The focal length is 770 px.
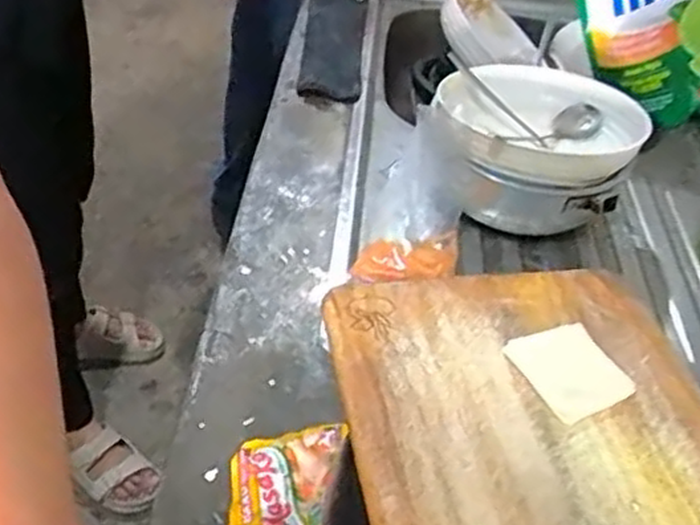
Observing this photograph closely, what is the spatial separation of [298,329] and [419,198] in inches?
6.81

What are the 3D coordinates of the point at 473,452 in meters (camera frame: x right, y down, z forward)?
(0.055, 0.086, 0.354)

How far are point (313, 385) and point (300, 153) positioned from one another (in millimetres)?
319

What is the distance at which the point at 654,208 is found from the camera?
78.6 cm

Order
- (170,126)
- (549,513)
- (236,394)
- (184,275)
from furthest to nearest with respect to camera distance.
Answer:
(170,126) → (184,275) → (236,394) → (549,513)

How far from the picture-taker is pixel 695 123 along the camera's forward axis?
0.88 meters

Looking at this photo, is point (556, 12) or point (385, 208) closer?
point (385, 208)

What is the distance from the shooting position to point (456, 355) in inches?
15.63

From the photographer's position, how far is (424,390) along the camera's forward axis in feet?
1.24

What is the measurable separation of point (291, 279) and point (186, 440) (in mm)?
181

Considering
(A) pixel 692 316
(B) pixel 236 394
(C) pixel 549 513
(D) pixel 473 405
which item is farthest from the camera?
(A) pixel 692 316

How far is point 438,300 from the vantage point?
42.4cm

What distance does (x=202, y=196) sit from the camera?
2033 millimetres

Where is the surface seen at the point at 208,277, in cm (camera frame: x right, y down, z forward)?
(-34.7, 3.7, 186.4)

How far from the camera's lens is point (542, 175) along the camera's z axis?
65.8cm

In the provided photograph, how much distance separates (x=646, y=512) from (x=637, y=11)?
0.69 meters

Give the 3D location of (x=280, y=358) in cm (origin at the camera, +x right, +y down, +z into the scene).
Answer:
(-5.5, 7.4, 59.5)

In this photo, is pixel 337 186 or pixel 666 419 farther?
pixel 337 186

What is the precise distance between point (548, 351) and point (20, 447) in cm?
25.4

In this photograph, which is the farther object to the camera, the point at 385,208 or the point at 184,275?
the point at 184,275

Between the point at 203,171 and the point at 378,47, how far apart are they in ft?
3.72

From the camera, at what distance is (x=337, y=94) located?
3.006 ft

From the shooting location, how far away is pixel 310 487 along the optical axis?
0.49 m
